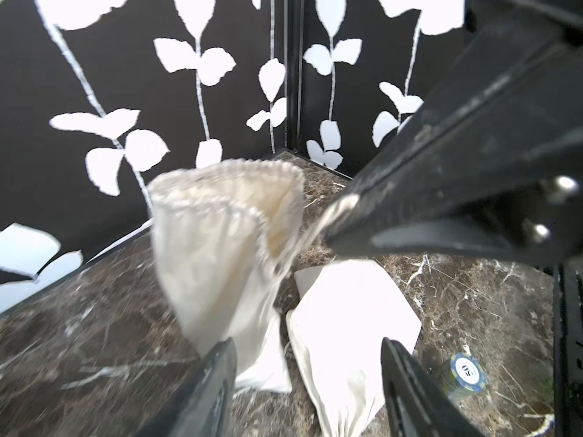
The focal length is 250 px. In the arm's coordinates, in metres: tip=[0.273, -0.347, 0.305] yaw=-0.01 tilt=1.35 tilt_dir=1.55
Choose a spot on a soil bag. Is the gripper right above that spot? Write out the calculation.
Soil bag: pixel (220, 242)
Going straight down, the gripper lands: below the picture
Offset right in the picture ~ -0.060 m
Offset up in the picture ~ 0.080 m
Picture right, in the arm's axes = (cos(yaw), sin(yaw)) = (cos(-0.01), sin(-0.01)) = (1.000, -0.010)
Picture up, in the arm's axes = (-sin(yaw), cos(yaw)) = (0.010, 1.000)
Move = offset right * picture right + offset up * picture up = -0.060 * (1.000, -0.010) + 0.080 * (0.010, 1.000) = (-0.059, 0.081) m
Target = tip + move = (0.273, -0.347) + (-0.059, 0.081) = (0.214, -0.266) m
Length of the move = sqrt((-0.059)**2 + 0.081**2) = 0.100 m
Lined up (within 0.02 m)? 0.100 >= 0.02, so no
